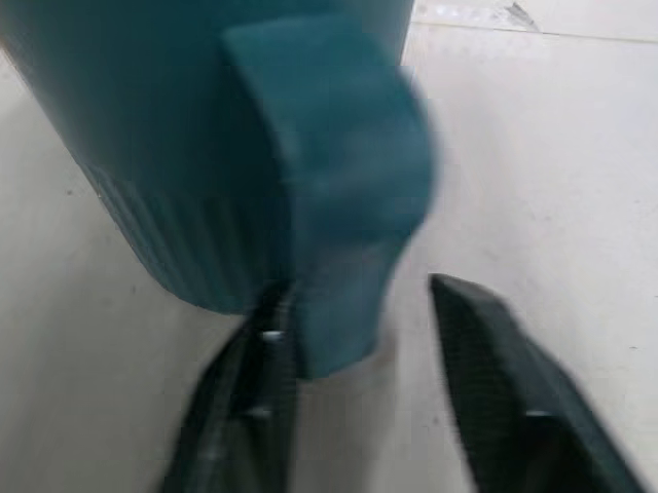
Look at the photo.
Input: Judge whether the surface at (40, 250) lies more than 5.5 cm away from the camera. Yes or no?
Output: Yes
Input: Determine the distance from the surface at (241, 381) to the surface at (131, 270).
Output: 7.0 cm
Input: Range to the surface at (224, 218)?
Output: 7.8 cm
Input: Let me know the depth of the surface at (378, 307).
Output: 9.2 cm
